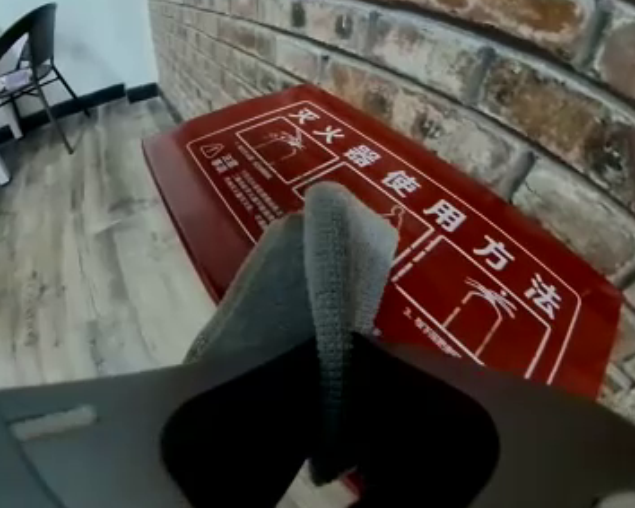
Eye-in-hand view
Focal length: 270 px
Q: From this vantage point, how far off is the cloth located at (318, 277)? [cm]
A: 9.8 centimetres.
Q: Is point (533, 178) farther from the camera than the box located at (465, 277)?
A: Yep.
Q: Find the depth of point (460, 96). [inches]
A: 6.8 inches.
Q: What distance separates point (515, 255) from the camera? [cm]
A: 14.2 centimetres.
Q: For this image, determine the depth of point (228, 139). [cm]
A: 20.5 centimetres.
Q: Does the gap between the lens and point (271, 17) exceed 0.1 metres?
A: Yep.
